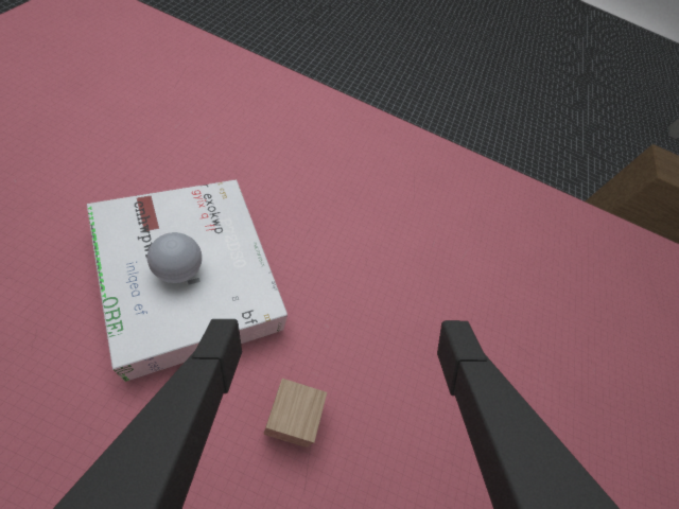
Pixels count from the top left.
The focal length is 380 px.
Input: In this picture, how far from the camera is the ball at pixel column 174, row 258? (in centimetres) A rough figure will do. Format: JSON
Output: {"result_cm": 31}
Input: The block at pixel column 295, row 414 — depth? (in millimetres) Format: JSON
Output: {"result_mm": 303}
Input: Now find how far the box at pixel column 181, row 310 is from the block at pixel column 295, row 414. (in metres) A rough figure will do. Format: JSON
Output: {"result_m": 0.13}
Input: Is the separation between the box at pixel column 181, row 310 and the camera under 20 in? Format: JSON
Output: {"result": true}
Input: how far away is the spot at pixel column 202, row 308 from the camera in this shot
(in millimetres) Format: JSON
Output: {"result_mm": 329}
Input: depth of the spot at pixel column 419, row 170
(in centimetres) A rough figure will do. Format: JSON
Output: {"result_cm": 54}
